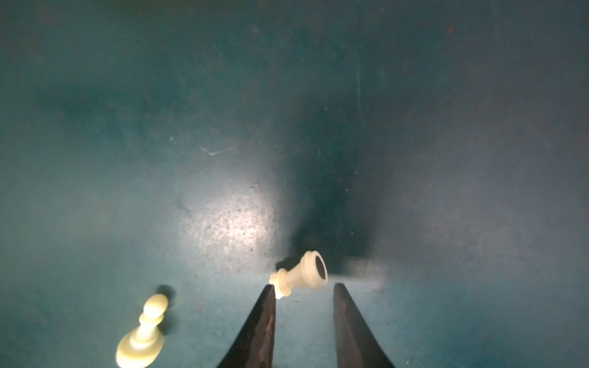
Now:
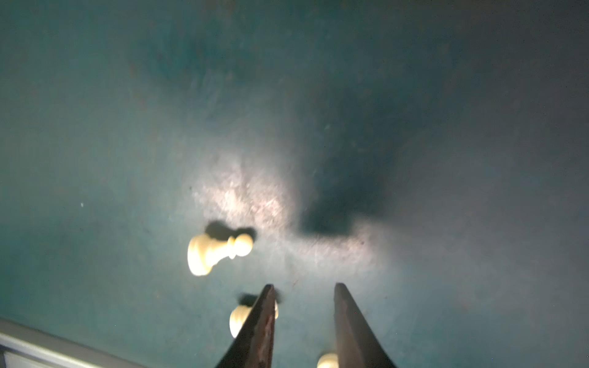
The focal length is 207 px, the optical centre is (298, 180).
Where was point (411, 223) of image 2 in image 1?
[296, 212]
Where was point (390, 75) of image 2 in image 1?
[221, 66]
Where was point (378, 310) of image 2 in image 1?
[298, 312]
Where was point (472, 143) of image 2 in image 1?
[325, 114]
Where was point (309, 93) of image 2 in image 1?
[151, 106]
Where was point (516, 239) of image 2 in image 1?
[407, 202]
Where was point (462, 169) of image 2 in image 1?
[325, 142]
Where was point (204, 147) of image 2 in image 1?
[69, 187]
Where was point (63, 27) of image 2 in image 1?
out of view
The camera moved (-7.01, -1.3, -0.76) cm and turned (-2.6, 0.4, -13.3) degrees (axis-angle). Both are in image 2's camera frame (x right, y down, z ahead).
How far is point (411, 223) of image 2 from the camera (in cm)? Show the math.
In image 1: (296, 212)
Lens distortion: small
Without the rotation = (296, 212) rotated by (2.6, -0.4, 13.3) degrees = (288, 201)
Parallax in x = 288 − 411 = -123 px
Pixels from centre = 288 − 298 = -10 px
Depth = (focal length × move right − pixels from centre × move ahead) ÷ parallax = (207 × (-7.01) − (-10) × (-0.76)) ÷ (-123) = (-1451.07 − 7.6) ÷ (-123) = -1458.67 ÷ (-123) = 11.9 cm
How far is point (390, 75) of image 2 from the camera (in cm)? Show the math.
In image 1: (221, 66)
Lens distortion: small, but non-square pixels can throw off triangulation
Estimated depth ≈ 10.3 cm
